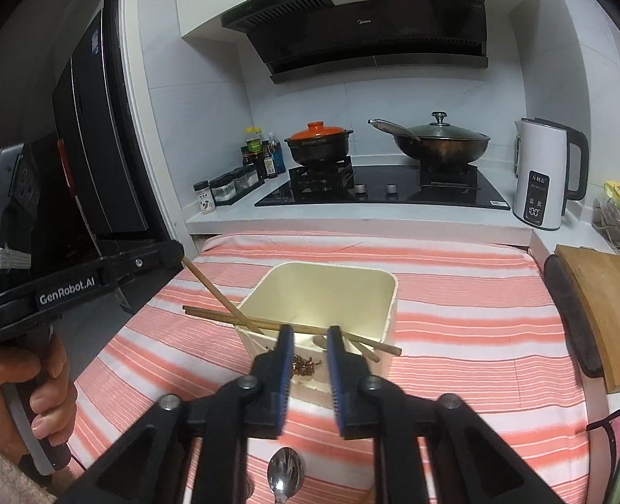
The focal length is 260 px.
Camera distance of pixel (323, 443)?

It's about 234 millimeters away.

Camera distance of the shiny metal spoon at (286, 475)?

It's about 189 millimeters away.

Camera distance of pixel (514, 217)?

It's about 481 millimeters away.

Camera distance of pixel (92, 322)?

It's about 1780 millimeters away.

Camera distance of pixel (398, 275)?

It's about 468 millimeters away.

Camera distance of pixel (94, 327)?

It's about 1695 millimeters away.

